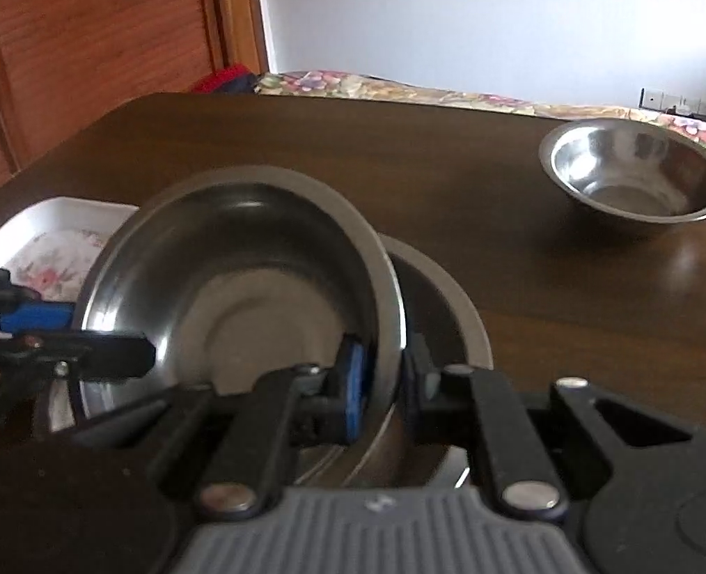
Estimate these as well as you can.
pixel (466,258) vs pixel (436,134) closest: Pixel (466,258).
closer to viewer pixel (488,117) vs pixel (451,253): Pixel (451,253).
pixel (347,60) depth from viewpoint: 88.5 inches.
pixel (85,195) range from camera: 16.2 inches.
viewer distance to pixel (669,210): 11.8 inches.
